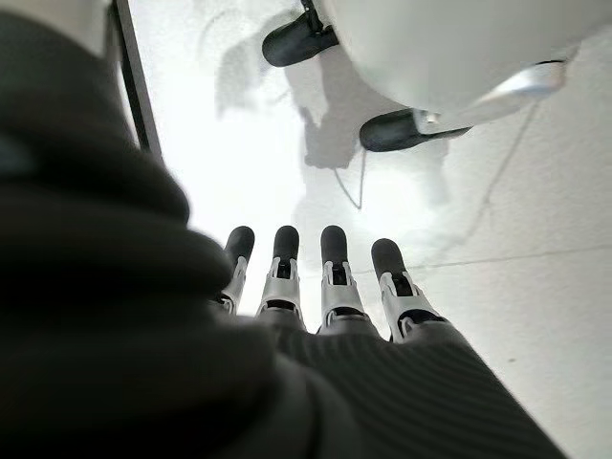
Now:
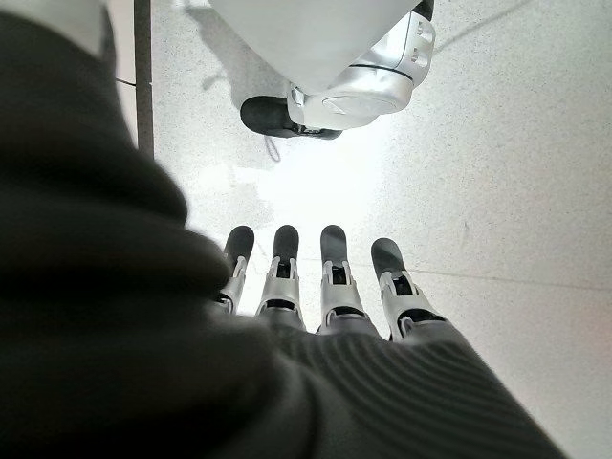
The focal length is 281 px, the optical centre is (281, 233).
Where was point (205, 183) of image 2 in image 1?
[229, 220]
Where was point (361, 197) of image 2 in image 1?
[371, 191]
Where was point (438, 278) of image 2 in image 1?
[495, 254]
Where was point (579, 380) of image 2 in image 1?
out of view
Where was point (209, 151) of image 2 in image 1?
[227, 193]
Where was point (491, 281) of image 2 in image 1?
[571, 243]
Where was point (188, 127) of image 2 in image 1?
[207, 180]
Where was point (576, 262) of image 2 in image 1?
out of view
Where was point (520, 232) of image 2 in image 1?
[585, 176]
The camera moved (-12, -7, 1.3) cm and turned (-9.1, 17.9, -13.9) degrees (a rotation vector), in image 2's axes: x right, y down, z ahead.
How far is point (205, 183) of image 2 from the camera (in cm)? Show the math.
Match in image 1: (229, 220)
Lens distortion: small
With the camera's turn undone = (229, 220) rotated by (9.1, -17.9, 13.9) degrees = (139, 145)
Disparity in x = 139 - 205 = -66 px
Pixels from centre = 139 - 281 = -142 px
Depth = (focal length × move right - pixels from centre × move ahead) / disparity = (281 × (-12) - (-142) × 1.3) / (-66) = (-3372 - (-184.6)) / (-66) = -3187.4 / (-66) = 48.3 cm
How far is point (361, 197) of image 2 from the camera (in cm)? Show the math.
Match in image 1: (371, 191)
Lens distortion: small
With the camera's turn undone = (371, 191) rotated by (9.1, -17.9, 13.9) degrees = (295, 160)
Disparity in x = 295 - 361 = -66 px
Pixels from centre = 295 - 281 = 14 px
Depth = (focal length × move right - pixels from centre × move ahead) / disparity = (281 × (-12) - 14 × 1.3) / (-66) = (-3372 - 18.2) / (-66) = -3390.2 / (-66) = 51.4 cm
